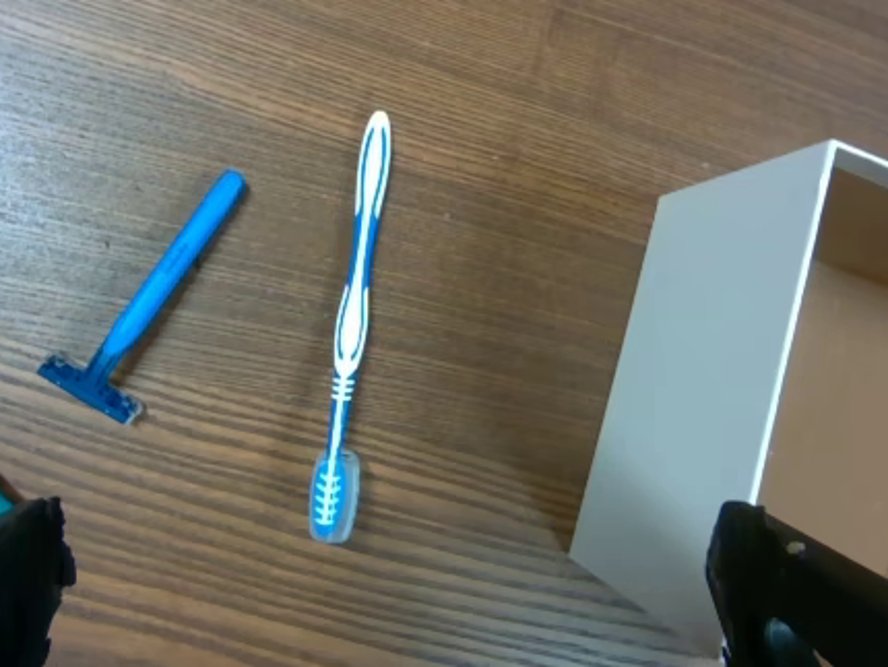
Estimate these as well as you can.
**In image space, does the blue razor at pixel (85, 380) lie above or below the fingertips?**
above

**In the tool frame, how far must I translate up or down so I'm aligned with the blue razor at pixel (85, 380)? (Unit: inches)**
down 2.9

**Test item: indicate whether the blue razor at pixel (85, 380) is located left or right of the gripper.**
left

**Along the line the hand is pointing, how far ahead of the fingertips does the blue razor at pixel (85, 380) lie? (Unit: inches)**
6.0

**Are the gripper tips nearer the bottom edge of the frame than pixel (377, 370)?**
yes

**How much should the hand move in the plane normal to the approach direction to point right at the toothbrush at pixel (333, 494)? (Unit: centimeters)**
left 2.3, down 12.0

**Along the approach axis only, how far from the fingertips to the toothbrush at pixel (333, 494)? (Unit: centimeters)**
14.0

